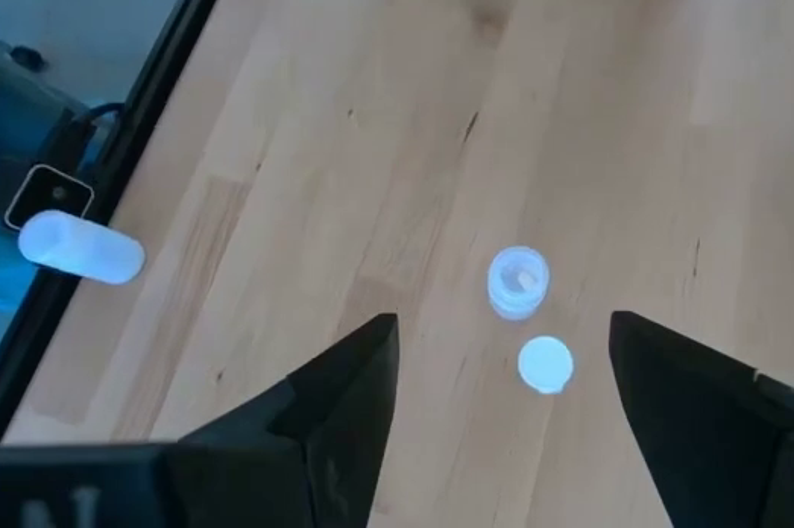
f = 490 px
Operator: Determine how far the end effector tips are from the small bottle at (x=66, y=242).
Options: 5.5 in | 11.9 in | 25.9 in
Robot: 11.9 in
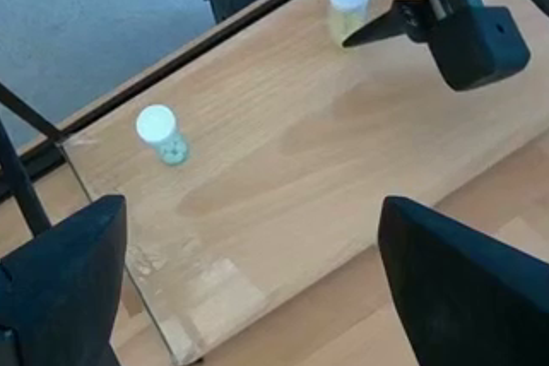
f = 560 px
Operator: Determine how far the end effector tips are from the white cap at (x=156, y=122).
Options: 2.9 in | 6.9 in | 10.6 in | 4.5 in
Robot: 10.6 in
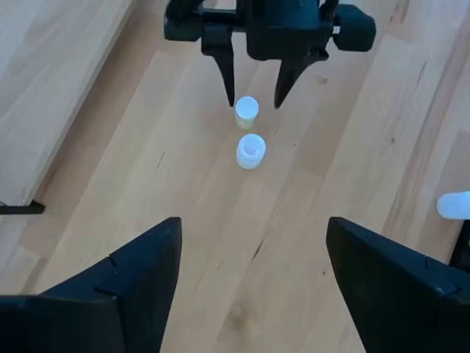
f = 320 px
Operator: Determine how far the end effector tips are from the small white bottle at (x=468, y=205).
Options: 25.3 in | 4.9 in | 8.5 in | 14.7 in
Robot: 14.7 in
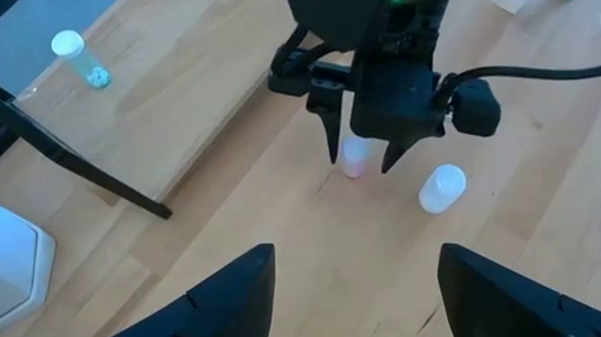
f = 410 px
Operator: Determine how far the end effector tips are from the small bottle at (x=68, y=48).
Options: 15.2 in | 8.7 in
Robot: 15.2 in
